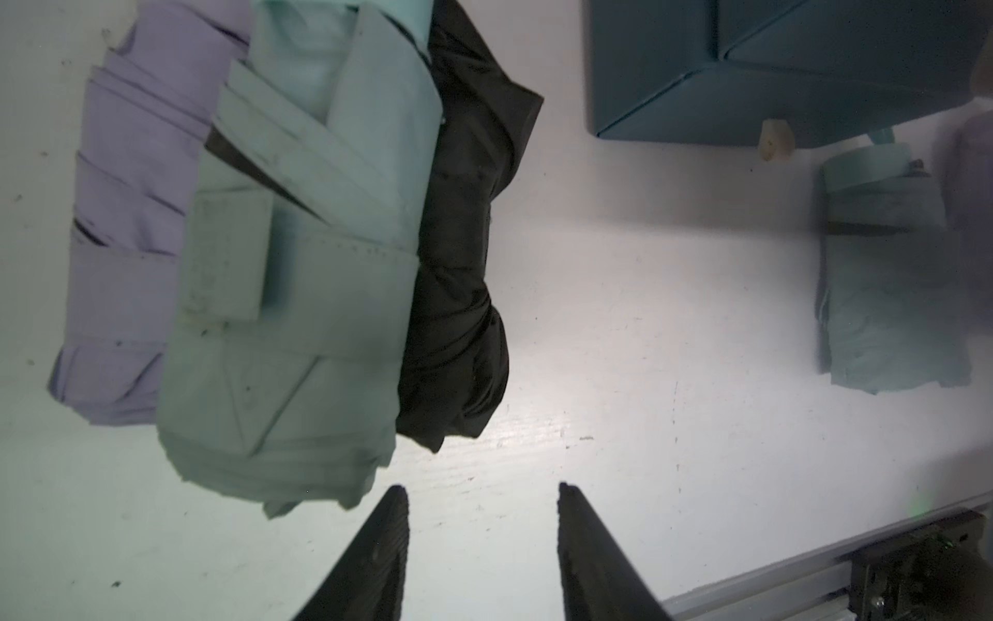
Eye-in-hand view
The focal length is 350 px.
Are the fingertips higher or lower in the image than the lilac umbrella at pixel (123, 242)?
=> Lower
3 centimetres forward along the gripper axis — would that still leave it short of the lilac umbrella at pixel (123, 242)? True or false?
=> True
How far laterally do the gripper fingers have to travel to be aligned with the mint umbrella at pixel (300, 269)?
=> Left: 51 millimetres
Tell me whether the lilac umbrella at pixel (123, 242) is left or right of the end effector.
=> Left
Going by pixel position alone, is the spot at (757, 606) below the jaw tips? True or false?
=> True
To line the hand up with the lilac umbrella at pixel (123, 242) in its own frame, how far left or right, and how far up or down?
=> Left: 122 millimetres and up: 54 millimetres
